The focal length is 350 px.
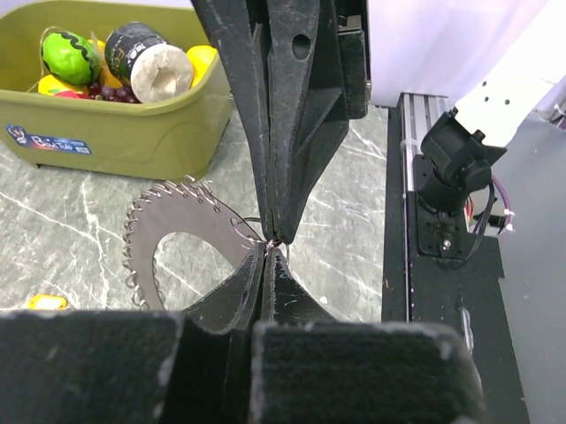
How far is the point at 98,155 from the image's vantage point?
0.50 m

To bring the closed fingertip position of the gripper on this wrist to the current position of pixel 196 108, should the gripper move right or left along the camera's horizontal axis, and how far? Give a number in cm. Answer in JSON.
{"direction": "left", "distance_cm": 10.6}

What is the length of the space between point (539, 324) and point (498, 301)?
4.9 cm

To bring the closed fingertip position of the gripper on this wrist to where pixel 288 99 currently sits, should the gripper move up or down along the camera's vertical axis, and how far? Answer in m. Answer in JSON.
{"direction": "up", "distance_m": 0.062}

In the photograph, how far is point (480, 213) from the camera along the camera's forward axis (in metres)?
0.51

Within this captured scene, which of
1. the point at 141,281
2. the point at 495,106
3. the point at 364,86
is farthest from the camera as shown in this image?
the point at 495,106

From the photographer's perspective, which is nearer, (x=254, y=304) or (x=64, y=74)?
(x=254, y=304)

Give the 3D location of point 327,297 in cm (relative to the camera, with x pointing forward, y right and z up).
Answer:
(44.2, 5.8, -10.6)

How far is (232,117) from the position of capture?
0.66m

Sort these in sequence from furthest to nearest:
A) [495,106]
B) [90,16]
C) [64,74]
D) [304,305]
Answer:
[90,16] → [64,74] → [495,106] → [304,305]

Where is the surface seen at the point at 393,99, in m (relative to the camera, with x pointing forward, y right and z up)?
(0.728, 0.237, 0.243)

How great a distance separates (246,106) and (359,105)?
0.07 metres

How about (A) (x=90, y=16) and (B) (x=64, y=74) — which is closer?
(B) (x=64, y=74)

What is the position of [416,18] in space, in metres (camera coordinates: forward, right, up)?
(0.600, 0.235, 0.344)

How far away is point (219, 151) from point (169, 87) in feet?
0.43

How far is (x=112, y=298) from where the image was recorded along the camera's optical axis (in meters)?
0.44

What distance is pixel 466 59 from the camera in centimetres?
64.0

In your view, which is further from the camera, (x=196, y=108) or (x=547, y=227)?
(x=547, y=227)

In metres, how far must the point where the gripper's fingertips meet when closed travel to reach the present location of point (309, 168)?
0.05

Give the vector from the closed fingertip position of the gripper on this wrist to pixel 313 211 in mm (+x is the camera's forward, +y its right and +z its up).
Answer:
(376, 54, 22)

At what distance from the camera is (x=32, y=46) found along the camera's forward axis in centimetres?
59.6

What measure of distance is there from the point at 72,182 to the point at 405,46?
632 mm

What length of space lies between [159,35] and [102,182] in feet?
0.81

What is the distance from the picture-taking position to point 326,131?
0.17 meters

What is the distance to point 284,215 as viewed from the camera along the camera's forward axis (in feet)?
0.47

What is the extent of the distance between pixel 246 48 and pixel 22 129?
49.7 centimetres

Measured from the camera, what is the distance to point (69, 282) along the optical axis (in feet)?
1.48
